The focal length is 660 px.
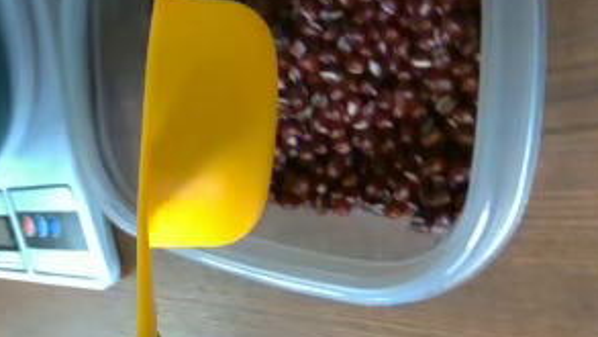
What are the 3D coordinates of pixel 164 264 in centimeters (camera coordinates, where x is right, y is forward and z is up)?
(-7.1, 34.1, -5.0)

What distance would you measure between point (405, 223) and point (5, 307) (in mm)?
344

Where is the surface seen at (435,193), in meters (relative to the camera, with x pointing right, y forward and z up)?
(0.039, 0.210, -0.007)

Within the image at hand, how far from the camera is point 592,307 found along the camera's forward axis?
0.747ft

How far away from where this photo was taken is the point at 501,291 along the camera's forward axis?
24.3cm

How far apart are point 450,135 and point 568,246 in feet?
0.184

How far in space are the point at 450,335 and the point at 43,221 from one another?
231 millimetres

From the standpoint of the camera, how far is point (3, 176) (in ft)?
1.236

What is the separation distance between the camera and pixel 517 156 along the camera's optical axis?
0.613 feet

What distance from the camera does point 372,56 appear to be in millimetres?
215

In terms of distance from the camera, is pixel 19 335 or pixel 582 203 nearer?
pixel 582 203

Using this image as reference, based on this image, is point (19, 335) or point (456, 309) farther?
point (19, 335)

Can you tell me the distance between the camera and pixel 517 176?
0.615ft

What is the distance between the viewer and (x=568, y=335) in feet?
0.765

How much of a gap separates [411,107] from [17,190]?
0.847 feet

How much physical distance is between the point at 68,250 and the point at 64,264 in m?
0.012

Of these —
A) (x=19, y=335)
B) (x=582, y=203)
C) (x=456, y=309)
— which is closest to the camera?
(x=582, y=203)

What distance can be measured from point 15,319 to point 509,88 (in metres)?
0.386

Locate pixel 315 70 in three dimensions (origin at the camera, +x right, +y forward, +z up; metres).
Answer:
(0.004, 0.226, 0.033)

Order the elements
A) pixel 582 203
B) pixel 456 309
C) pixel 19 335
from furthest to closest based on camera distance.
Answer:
pixel 19 335
pixel 456 309
pixel 582 203

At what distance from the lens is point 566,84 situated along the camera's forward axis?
0.721 ft

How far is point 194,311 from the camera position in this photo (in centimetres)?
33.3
